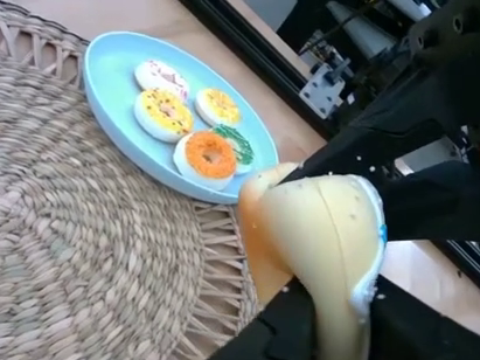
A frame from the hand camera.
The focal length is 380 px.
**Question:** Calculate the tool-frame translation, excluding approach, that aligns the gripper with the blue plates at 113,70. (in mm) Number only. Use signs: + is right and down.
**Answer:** (-156, -61)

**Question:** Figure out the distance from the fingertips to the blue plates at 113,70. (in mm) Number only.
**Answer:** 276

